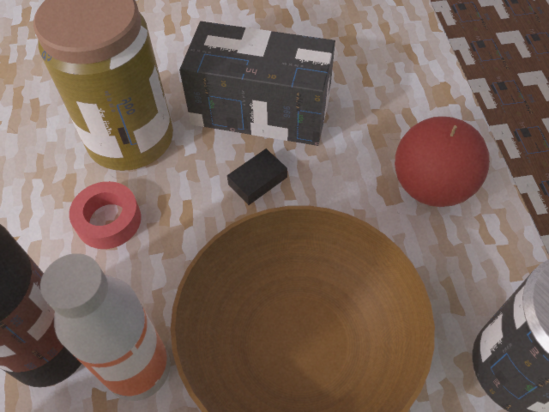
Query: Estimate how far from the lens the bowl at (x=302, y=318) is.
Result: 425 mm
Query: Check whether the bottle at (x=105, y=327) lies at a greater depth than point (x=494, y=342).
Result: No
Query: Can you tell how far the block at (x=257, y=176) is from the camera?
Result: 481 mm
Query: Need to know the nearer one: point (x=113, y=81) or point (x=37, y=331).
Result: Point (x=37, y=331)
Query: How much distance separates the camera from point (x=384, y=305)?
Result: 411 mm
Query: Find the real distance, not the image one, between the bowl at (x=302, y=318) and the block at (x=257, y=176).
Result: 128 mm
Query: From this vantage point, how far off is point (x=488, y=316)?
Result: 428 mm
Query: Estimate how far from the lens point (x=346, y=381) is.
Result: 399 mm
